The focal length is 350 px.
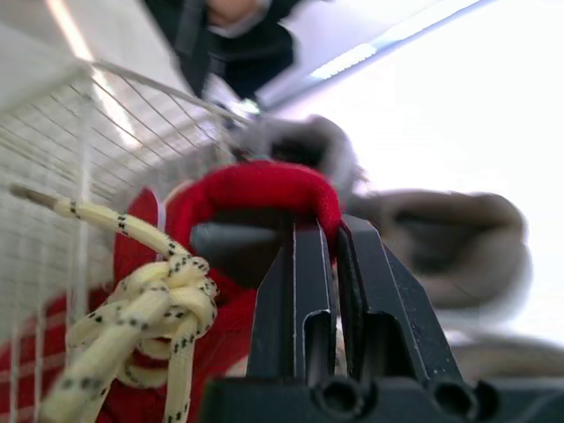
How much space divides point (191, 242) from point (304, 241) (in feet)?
0.14

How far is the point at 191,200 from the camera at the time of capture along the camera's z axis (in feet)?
0.35

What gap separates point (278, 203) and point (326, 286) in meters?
0.04

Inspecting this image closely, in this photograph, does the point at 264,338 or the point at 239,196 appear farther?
the point at 239,196

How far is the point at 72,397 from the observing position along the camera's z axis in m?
0.06

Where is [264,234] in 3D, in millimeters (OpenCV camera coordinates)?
(-5, 8, 101)

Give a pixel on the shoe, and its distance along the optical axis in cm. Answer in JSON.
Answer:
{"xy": [255, 189], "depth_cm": 10.3}

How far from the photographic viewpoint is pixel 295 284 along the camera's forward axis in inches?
2.64

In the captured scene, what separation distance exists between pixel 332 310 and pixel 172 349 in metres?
0.04

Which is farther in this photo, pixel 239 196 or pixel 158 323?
pixel 239 196

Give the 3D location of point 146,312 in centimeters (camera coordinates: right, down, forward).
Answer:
(-2.9, 2.2, 7.3)

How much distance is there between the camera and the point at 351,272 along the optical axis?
0.07 meters

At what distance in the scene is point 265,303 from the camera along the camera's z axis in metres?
0.07

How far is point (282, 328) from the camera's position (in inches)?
2.37

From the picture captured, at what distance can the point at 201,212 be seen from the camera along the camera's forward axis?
4.26 inches

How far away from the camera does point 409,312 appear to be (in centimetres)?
6.3

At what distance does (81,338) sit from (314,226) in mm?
61

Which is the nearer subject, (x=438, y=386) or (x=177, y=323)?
(x=438, y=386)
